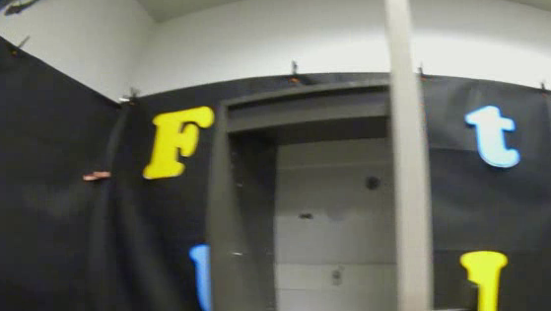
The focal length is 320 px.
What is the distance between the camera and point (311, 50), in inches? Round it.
52 inches
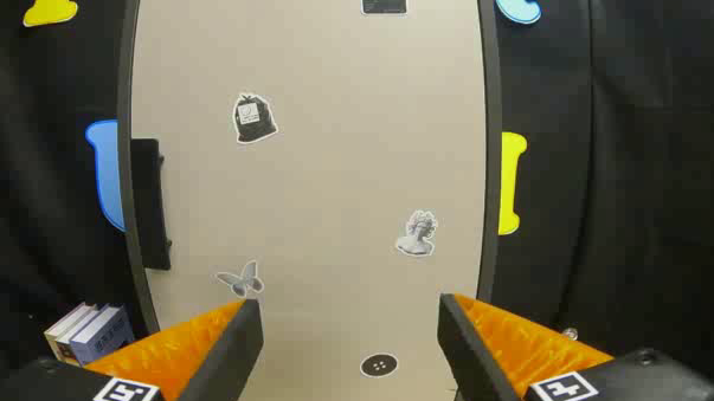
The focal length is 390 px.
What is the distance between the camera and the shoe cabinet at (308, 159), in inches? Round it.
14 inches
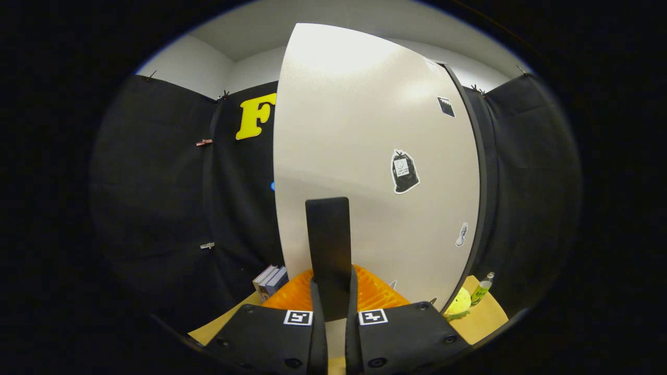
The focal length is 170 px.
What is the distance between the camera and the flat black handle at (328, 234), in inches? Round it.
4 inches
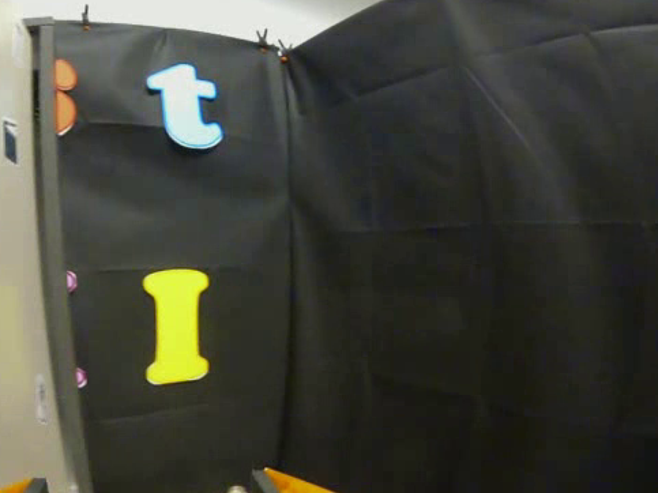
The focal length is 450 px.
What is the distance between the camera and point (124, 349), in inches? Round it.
38 inches
